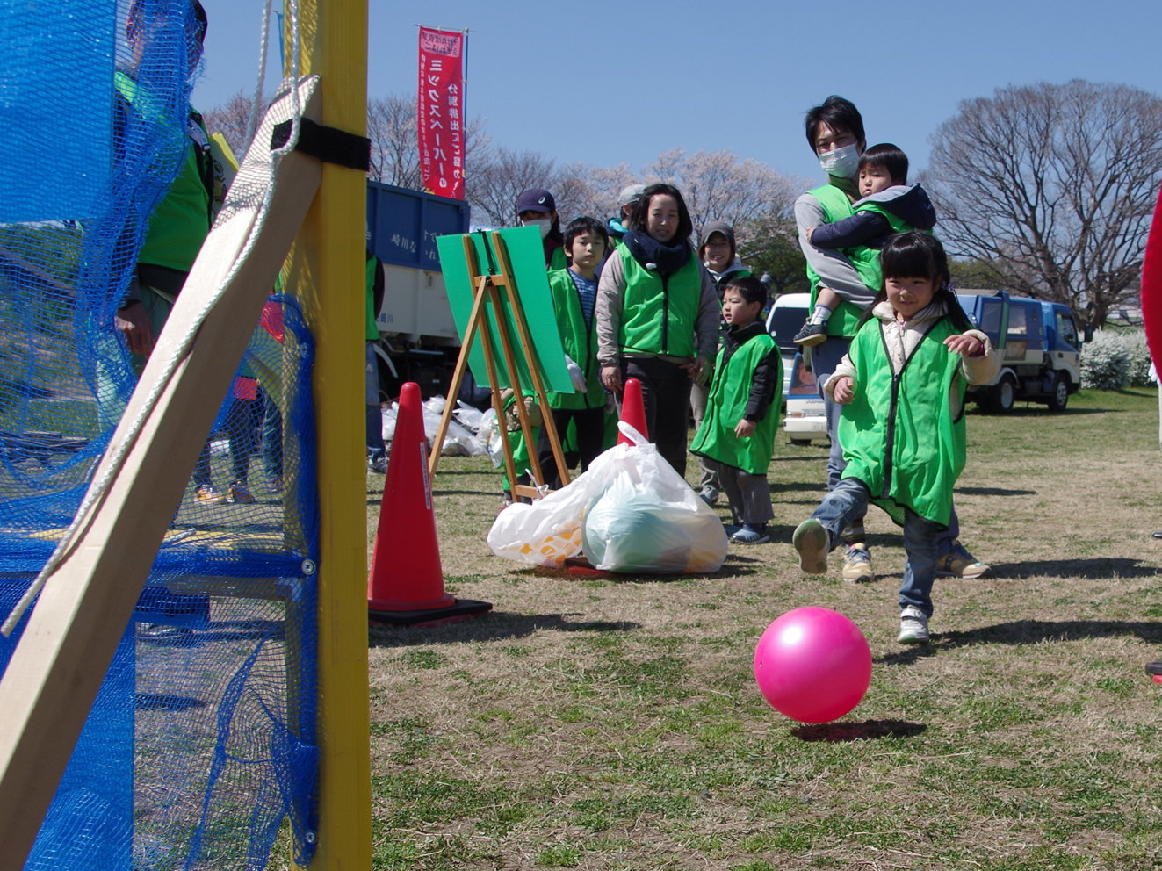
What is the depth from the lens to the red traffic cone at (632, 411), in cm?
547.7
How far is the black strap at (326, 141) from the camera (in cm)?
147.2
